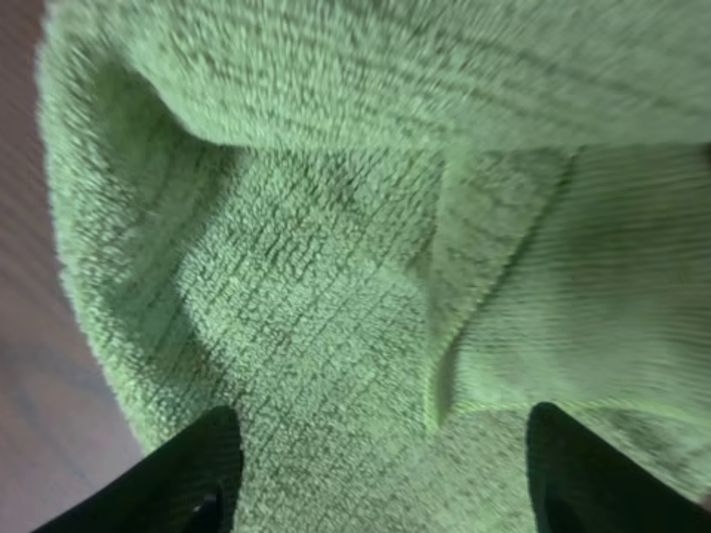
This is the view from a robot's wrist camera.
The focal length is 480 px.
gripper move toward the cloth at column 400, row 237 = Right: 6 mm, up: 26 mm and forward: 44 mm
